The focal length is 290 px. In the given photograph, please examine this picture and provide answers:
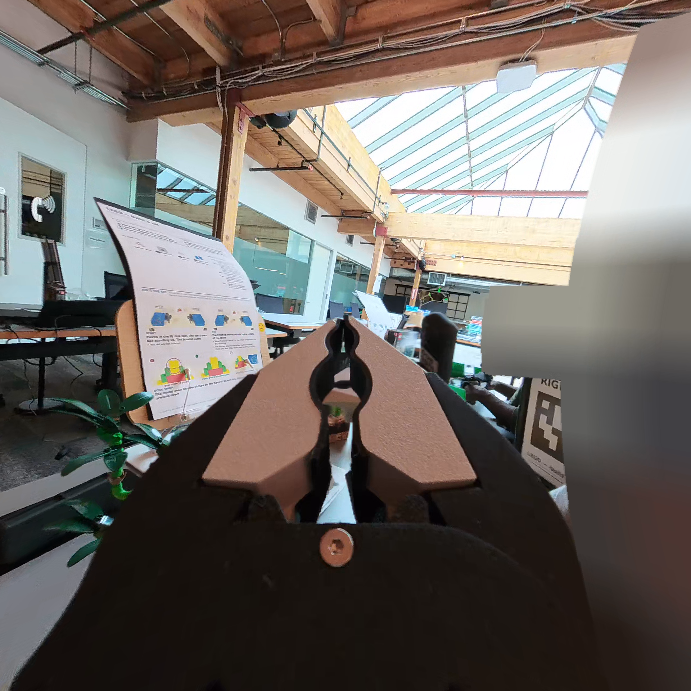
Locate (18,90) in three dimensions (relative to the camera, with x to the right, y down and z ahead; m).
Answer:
(-3.317, -2.583, 2.941)

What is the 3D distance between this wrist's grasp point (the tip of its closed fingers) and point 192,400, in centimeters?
51.5

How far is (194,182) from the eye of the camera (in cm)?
421.3

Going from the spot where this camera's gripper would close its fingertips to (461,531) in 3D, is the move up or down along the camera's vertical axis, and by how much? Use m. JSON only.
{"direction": "down", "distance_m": 0.050}

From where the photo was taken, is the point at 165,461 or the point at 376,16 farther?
the point at 376,16

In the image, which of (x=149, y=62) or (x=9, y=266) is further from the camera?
(x=149, y=62)

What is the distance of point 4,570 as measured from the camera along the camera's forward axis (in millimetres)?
361

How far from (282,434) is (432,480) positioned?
38mm

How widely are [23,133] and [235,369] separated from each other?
432.8 centimetres

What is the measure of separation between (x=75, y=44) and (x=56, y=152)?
113.6cm

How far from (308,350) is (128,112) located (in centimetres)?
549.2

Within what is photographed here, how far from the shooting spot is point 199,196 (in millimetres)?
4348

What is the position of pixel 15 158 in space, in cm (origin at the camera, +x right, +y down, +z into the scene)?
(-329.1, -186.7, 288.9)

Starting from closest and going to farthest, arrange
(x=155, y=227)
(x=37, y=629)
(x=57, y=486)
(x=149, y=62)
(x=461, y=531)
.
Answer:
1. (x=461, y=531)
2. (x=37, y=629)
3. (x=57, y=486)
4. (x=155, y=227)
5. (x=149, y=62)

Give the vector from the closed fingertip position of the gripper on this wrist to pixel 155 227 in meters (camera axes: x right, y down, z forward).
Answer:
(-0.402, -0.235, 0.462)

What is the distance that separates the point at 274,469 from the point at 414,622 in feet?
0.125

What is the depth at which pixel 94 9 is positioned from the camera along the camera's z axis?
2.809 m

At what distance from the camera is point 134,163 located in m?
3.959

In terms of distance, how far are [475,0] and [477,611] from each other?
10.652 feet

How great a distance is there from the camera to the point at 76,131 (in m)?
3.395

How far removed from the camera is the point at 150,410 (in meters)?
0.492

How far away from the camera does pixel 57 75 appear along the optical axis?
3.137 metres

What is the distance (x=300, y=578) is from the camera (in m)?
0.046

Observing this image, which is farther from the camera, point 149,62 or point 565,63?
point 149,62

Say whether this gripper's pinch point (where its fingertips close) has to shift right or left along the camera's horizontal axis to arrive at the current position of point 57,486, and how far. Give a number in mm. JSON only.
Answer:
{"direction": "left", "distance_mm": 499}

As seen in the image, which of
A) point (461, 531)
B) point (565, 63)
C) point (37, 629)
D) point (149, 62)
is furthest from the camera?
point (149, 62)

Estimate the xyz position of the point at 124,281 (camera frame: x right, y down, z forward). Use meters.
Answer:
(-1.929, -0.554, 2.529)
